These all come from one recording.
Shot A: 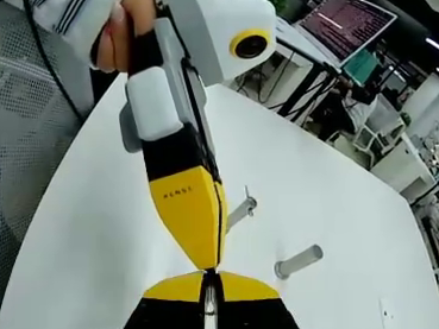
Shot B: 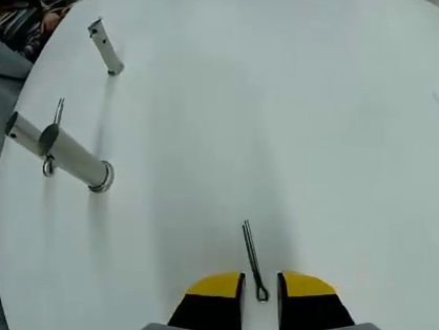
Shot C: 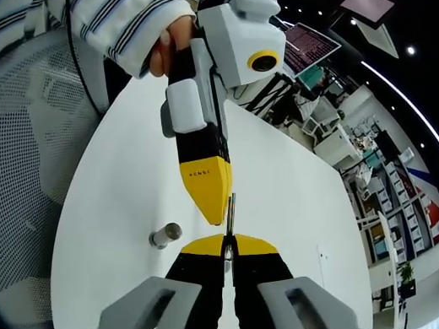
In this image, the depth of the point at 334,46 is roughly 431 millimeters.
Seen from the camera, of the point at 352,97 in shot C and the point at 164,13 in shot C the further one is the point at 352,97 in shot C.
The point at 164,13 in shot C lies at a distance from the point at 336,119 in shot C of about 3599 millimeters.
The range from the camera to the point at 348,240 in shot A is 434 millimeters.
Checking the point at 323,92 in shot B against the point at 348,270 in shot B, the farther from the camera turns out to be the point at 323,92 in shot B.
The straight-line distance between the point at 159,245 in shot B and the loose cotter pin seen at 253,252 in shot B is 61 millimeters.
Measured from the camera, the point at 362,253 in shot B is 120 millimeters away.
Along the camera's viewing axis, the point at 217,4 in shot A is 122 millimeters out.
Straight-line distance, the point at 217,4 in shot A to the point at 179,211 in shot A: 114 millimeters.
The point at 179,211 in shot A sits 108 millimeters from the camera.
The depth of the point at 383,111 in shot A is 2459 millimeters.
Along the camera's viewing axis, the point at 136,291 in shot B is 124 millimeters out.
